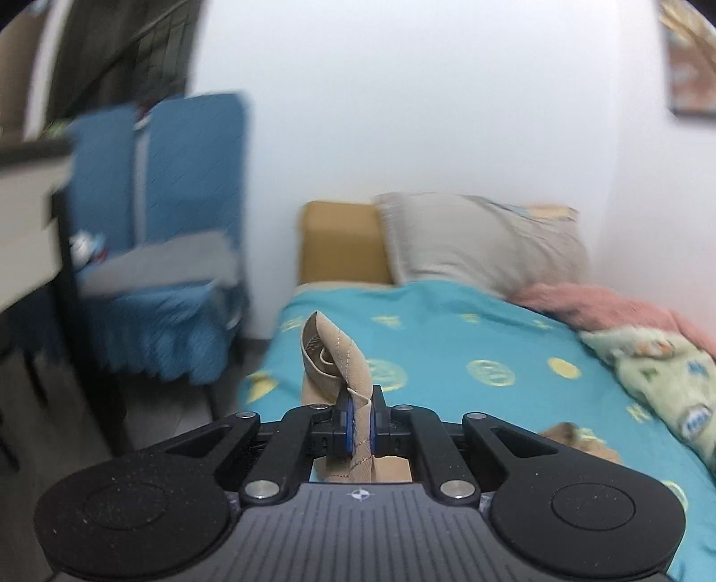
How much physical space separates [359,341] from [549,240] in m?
0.655

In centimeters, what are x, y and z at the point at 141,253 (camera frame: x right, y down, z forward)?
(-58.7, -16.3, 74.7)

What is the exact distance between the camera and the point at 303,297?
0.712 m

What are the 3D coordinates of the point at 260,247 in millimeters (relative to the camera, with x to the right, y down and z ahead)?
(-313, -208, 998)

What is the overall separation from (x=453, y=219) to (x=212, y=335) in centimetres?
63.8

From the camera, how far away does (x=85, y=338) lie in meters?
0.388

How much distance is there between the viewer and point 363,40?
2.407 ft

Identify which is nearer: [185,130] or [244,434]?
[244,434]

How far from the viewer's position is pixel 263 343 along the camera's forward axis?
3.785 feet

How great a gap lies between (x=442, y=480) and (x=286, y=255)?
997mm

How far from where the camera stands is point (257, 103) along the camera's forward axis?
81.3 centimetres

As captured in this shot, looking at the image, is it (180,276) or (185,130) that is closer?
(180,276)

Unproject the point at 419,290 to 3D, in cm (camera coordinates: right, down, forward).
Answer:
(12.7, -5.1, 71.7)

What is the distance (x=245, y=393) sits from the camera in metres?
0.467

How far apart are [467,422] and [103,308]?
78.1 cm

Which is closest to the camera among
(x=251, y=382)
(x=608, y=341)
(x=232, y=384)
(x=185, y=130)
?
(x=251, y=382)

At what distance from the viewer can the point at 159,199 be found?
0.849 m

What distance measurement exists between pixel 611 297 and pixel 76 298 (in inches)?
41.27

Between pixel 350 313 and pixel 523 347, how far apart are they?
342 mm

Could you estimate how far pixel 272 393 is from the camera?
1.413ft

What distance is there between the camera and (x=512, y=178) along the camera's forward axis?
918 mm

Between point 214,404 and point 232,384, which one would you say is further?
point 232,384

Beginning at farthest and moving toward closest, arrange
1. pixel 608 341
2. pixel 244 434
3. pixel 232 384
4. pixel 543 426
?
pixel 232 384 > pixel 608 341 > pixel 543 426 > pixel 244 434
